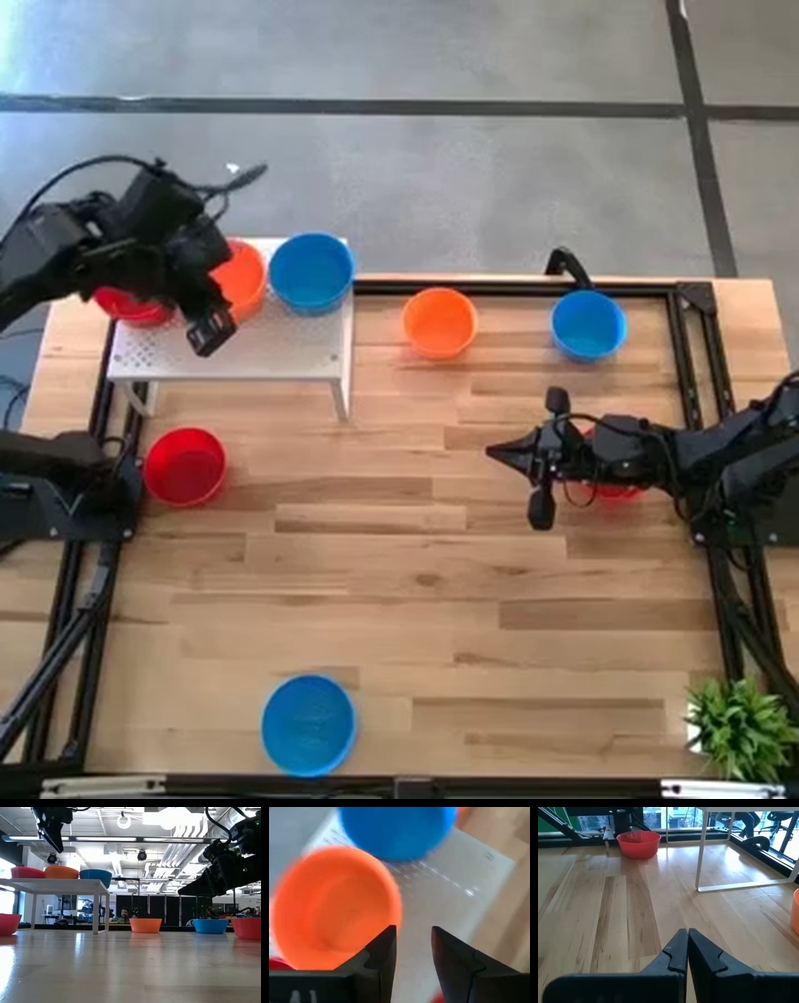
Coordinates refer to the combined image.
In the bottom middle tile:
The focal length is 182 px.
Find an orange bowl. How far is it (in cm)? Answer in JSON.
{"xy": [332, 907], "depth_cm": 20.7}
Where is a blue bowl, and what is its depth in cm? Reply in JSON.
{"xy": [394, 826], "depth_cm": 20.5}
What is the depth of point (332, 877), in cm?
20.5
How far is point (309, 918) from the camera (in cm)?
19.9
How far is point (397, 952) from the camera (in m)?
0.204
